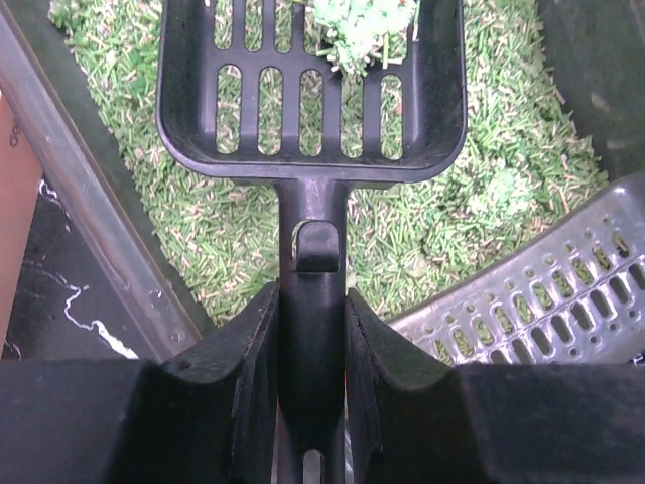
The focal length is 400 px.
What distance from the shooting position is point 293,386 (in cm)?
12.1

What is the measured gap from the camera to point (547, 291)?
17.0 cm

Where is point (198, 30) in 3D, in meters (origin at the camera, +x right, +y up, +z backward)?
(-0.043, 0.078, -0.144)

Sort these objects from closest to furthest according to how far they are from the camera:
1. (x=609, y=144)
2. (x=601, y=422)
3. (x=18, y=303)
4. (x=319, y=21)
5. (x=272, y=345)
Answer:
1. (x=601, y=422)
2. (x=272, y=345)
3. (x=319, y=21)
4. (x=609, y=144)
5. (x=18, y=303)

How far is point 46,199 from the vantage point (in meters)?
0.229

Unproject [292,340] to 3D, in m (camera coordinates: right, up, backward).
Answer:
(-0.007, -0.029, -0.122)

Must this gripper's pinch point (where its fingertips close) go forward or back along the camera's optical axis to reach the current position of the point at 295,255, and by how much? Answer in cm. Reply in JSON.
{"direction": "back", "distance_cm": 2.9}

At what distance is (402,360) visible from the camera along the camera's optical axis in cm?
7.9

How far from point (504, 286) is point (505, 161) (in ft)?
0.264

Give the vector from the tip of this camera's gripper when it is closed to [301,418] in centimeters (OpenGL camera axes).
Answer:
(-0.2, -3.4, 2.9)

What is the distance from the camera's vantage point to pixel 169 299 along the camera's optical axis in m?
0.151

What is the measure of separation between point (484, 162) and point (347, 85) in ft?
0.301

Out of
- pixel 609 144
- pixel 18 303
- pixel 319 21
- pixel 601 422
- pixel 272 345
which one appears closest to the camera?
pixel 601 422

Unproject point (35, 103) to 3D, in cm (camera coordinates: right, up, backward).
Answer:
(-9.6, 4.9, -13.5)

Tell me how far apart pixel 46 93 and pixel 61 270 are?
0.432 ft

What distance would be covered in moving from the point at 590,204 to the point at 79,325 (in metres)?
0.278

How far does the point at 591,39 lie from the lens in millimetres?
190

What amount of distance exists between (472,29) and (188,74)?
0.517 ft

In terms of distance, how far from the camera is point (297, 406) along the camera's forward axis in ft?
0.396

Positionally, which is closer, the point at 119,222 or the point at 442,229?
the point at 119,222

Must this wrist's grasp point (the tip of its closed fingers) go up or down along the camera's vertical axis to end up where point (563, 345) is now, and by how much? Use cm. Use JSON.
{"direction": "down", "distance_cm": 2.4}

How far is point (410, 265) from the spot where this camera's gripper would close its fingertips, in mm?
82

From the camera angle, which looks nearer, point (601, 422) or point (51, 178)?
point (601, 422)

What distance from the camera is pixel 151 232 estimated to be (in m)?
0.200

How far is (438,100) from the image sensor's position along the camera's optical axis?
0.143m

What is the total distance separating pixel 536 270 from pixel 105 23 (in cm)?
25.0

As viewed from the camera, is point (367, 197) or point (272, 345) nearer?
point (272, 345)
